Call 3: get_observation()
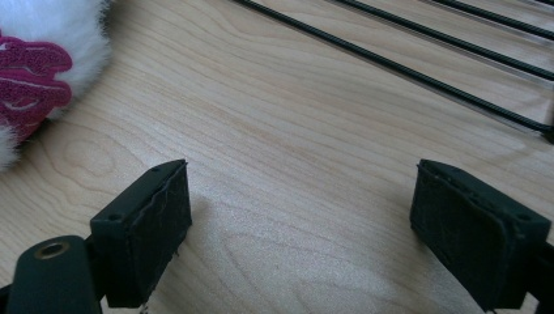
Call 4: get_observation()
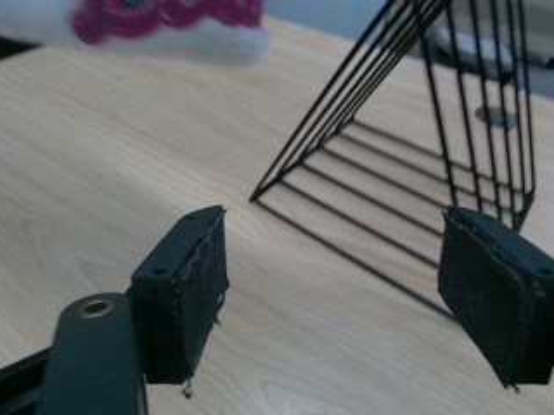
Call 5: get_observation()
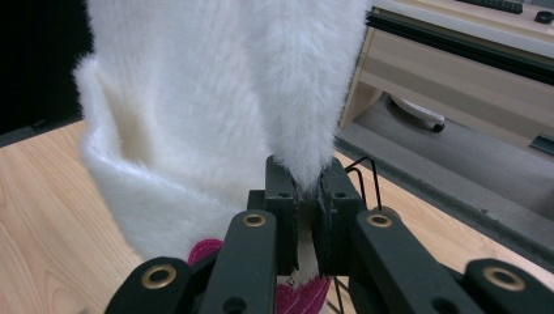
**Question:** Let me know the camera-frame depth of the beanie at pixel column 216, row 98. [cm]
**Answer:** 13.8

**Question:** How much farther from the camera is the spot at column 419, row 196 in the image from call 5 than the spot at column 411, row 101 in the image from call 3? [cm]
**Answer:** 122.4

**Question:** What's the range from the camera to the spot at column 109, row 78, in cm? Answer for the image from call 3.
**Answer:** 13.4

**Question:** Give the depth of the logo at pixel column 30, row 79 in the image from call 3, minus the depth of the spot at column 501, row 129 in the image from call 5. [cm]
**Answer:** -107.2

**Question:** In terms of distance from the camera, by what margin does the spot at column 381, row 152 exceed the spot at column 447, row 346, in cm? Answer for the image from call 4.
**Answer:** 13.3

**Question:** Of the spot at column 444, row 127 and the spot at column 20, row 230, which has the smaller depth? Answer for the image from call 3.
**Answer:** spot at column 20, row 230

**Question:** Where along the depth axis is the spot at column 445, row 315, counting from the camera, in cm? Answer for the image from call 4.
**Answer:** 23.9

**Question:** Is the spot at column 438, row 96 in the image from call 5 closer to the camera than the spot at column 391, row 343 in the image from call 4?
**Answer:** no

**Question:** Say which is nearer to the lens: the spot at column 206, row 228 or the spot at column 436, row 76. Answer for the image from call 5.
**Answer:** spot at column 206, row 228

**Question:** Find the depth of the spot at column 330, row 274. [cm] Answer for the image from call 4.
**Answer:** 26.4

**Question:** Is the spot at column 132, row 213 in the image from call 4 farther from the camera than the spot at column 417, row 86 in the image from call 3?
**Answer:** yes

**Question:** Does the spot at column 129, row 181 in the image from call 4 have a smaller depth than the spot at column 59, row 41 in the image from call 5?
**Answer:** yes

